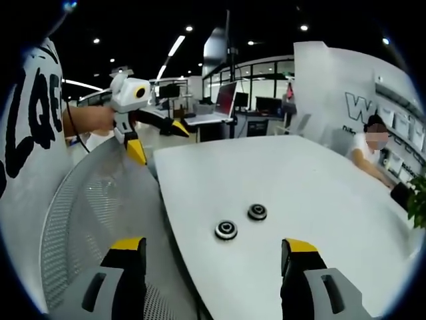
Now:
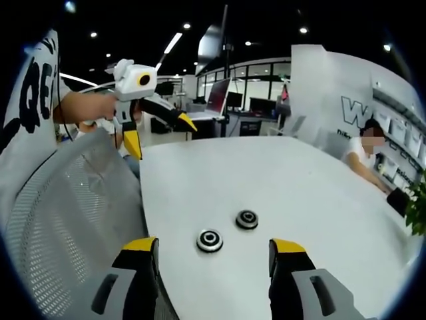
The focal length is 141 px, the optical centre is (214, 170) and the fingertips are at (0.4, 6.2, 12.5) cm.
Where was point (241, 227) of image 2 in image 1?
[252, 218]
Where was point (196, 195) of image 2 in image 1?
[210, 192]
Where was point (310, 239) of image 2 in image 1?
[315, 231]
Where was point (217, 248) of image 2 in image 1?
[233, 236]
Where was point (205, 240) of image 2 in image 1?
[222, 229]
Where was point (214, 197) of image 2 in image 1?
[227, 193]
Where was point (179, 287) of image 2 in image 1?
[201, 271]
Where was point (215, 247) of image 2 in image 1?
[231, 235]
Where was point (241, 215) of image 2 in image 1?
[253, 208]
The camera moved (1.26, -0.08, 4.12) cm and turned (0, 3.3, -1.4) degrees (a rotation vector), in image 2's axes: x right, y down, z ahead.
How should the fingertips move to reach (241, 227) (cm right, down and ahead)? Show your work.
Match in image 1: (252, 218)
Lens distortion: small
Corrected for the turn = (252, 218) rotated by (0, -3.3, 1.4) degrees = (242, 218)
Shift in y = 218 - 227 = -9 px, too small to triangulate
Estimated depth ≈ 24.4 cm
Right of the camera ≈ 5.0 cm
Down from the camera ≈ 10.6 cm
Offset = (right, down, depth) - fingertips = (5.0, 10.6, 24.4) - (0.4, 6.2, 12.5) = (4.6, 4.4, 11.9) cm
Would the fingertips close on that exact spot? no
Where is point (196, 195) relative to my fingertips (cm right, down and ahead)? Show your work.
Match in image 1: (210, 192)
Lens distortion: small
Corrected for the turn = (210, 192) rotated by (0, -3.3, 1.4) degrees = (201, 192)
Shift in x = 201 - 196 = 5 px, too small to triangulate
Estimated depth ≈ 32.9 cm
Right of the camera ≈ -4.3 cm
Down from the camera ≈ 6.0 cm
Offset = (right, down, depth) - fingertips = (-4.3, 6.0, 32.9) - (0.4, 6.2, 12.5) = (-4.7, -0.2, 20.4) cm
Would the fingertips close on that exact spot? no
